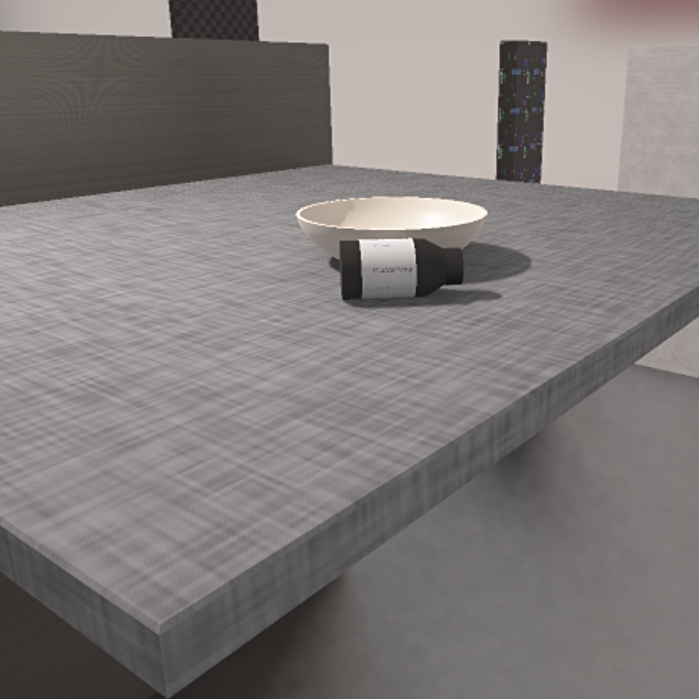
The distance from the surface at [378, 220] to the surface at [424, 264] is 224 mm.
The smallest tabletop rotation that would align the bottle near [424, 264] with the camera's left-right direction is 3°.
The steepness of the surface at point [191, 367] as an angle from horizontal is 0°.
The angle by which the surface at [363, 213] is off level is 59°.
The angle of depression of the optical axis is 20°.
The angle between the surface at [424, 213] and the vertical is 31°.
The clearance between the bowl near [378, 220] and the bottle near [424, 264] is 19 mm.
